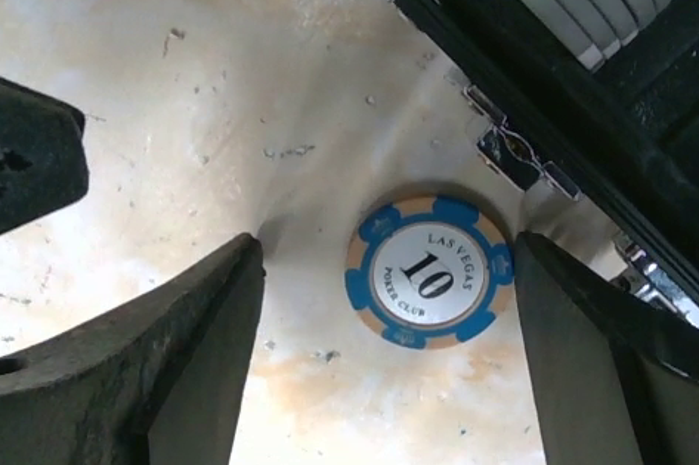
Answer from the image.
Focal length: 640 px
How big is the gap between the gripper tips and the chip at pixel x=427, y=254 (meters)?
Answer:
0.01m
